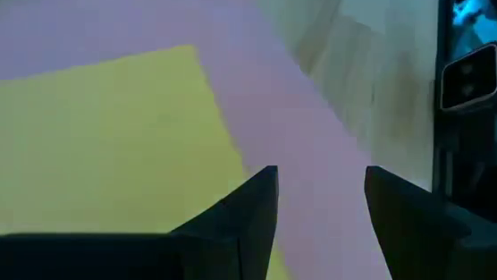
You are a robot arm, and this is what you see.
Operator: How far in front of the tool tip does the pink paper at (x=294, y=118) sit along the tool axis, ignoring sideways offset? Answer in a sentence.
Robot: Along the tool axis, the pink paper at (x=294, y=118) sits beyond the tool tip by 8.1 centimetres.
